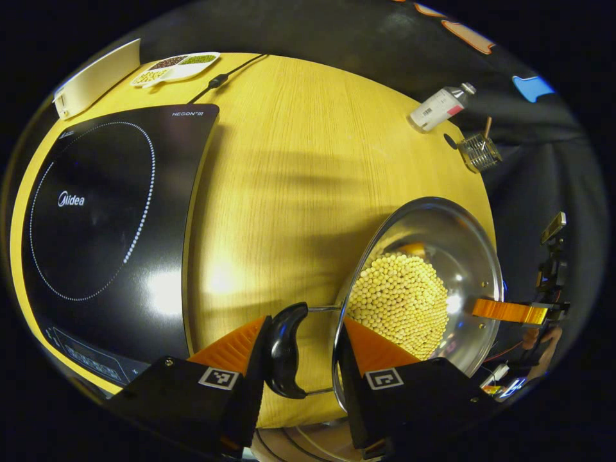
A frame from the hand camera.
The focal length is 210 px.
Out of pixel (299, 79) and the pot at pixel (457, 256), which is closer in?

The pot at pixel (457, 256)

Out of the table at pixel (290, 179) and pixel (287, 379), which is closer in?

Pixel (287, 379)

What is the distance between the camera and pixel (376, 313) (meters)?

0.188 meters

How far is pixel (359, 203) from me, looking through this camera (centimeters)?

23.6 centimeters

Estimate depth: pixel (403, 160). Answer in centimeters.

28.9 centimeters

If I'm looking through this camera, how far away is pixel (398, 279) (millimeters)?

208 millimeters

